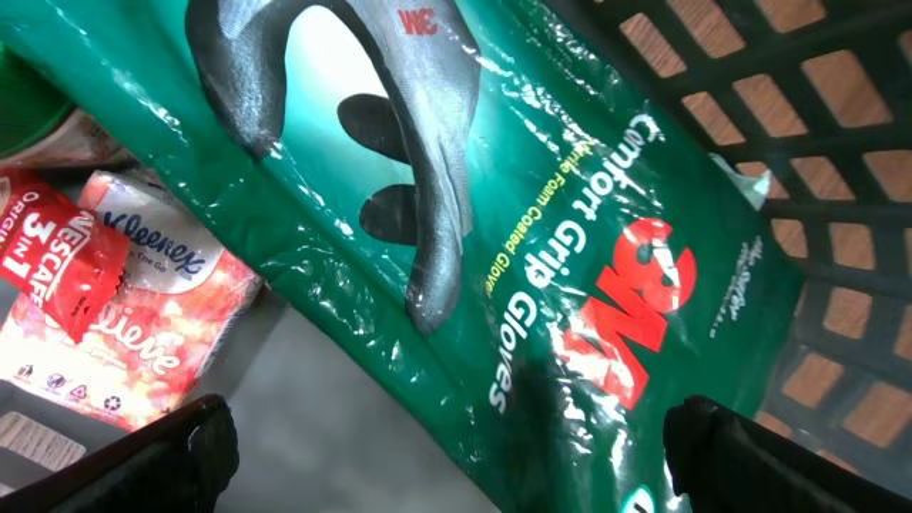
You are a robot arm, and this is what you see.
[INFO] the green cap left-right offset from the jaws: 8.2 cm to the left.
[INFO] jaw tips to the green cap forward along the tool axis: 2.3 cm.
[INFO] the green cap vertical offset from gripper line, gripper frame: 5.9 cm up.
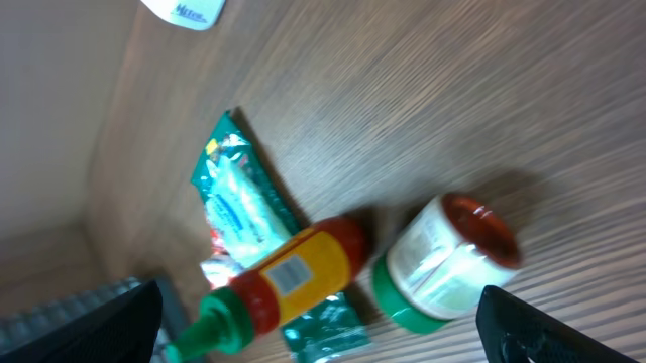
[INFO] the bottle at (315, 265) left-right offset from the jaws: 0.4 cm to the left.
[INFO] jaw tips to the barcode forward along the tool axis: 11.0 cm.
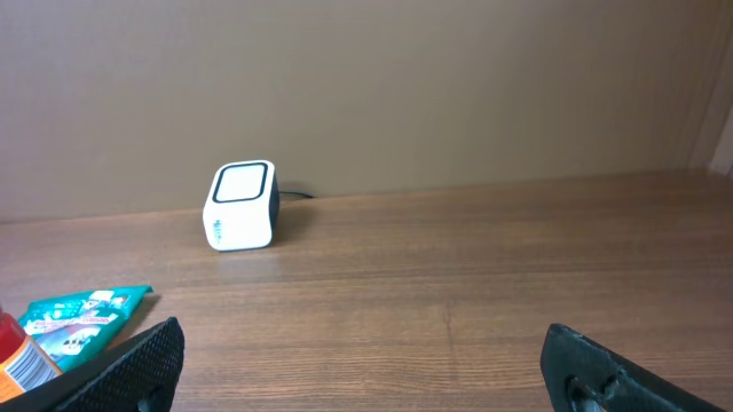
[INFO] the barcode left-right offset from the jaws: 19.0 cm to the left.
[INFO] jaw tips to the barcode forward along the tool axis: 7.9 cm.
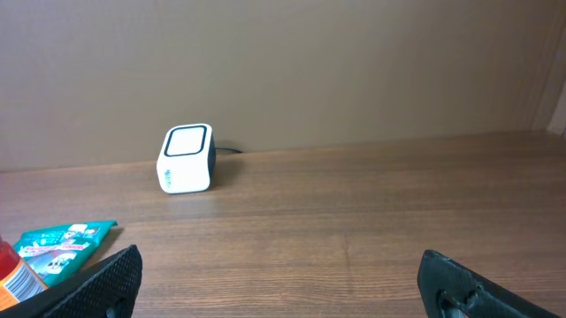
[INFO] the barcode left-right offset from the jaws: 19.0 cm to the left.
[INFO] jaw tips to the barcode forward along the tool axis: 7.9 cm.
